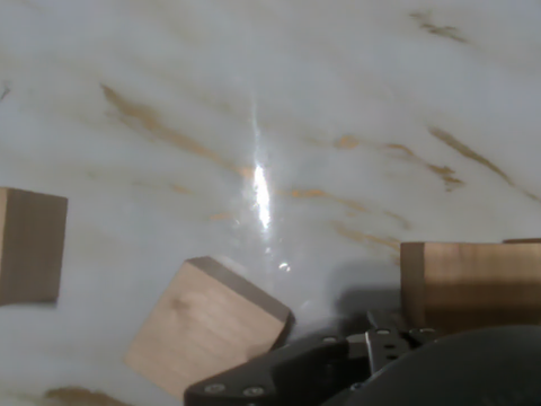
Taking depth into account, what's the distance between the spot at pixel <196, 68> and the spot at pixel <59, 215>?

102 millimetres

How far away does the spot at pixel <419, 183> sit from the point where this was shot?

259 millimetres

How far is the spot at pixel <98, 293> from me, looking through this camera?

264 millimetres

